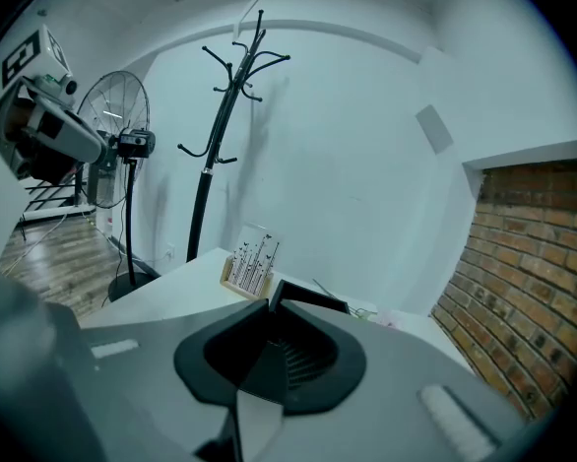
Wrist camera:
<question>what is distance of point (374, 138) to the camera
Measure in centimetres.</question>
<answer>59.9cm.</answer>
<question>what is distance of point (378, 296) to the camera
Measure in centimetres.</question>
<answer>71.4cm.</answer>
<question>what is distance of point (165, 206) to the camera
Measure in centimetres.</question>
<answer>82.4cm.</answer>
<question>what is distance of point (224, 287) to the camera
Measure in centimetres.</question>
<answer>28.4cm.</answer>
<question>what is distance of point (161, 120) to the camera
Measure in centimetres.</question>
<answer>71.4cm.</answer>
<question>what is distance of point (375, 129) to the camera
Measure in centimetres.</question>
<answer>58.9cm.</answer>
